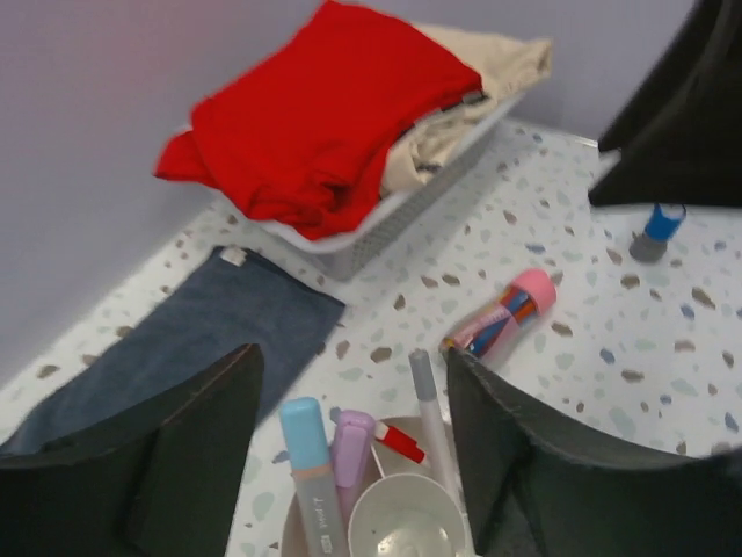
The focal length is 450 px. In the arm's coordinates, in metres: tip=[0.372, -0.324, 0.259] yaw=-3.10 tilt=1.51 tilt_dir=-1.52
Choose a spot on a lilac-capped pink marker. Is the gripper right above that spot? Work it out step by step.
Lilac-capped pink marker: at (354, 432)
Spot straight below the gripper: (384, 471)
Error right in the picture ≈ -0.019 m
Error up in the picture ≈ 0.025 m
Picture right, in the arm's axes = (cos(yaw), sin(yaw)) = (cos(-3.10), sin(-3.10)) = (-0.999, -0.042)
Picture up, in the arm's axes = (-sin(yaw), cos(yaw)) = (0.042, -0.999)
Move = error right * picture right + error up * picture up = -0.019 * (-0.999, -0.042) + 0.025 * (0.042, -0.999) = (0.020, -0.024) m
Target = tip + move = (0.372, -0.324) + (0.020, -0.024) = (0.392, -0.348) m
Distance to move = sqrt(0.020^2 + (-0.024)^2) = 0.031 m
Lined up (within 0.02 m)? 0.031 >= 0.02, so no
